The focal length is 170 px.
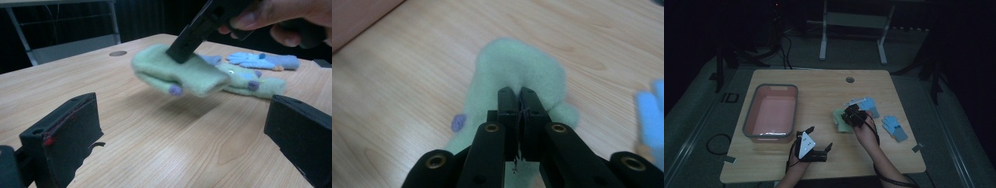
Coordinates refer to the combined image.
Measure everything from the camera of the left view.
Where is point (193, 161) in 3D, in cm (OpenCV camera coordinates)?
(2.8, 6.7, 16.8)

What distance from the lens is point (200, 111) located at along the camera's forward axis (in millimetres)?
237

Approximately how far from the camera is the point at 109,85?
1.039 ft

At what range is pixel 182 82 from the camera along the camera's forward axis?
19.3cm

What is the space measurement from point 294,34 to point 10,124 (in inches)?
14.06

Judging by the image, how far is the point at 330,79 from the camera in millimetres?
300

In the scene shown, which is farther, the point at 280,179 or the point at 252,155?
the point at 252,155

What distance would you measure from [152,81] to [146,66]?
19 mm

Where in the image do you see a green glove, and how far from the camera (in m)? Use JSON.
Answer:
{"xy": [177, 74], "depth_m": 0.192}

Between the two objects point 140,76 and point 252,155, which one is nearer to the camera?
point 252,155

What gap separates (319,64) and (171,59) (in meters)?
0.36

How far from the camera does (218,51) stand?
0.46 metres

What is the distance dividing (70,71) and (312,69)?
513 mm

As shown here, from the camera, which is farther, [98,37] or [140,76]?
[98,37]

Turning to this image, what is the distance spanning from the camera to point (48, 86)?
323 mm

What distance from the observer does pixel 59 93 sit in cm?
29.7

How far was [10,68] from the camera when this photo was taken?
1369 mm

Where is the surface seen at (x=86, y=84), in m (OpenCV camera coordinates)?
(-0.152, -0.019, 0.323)
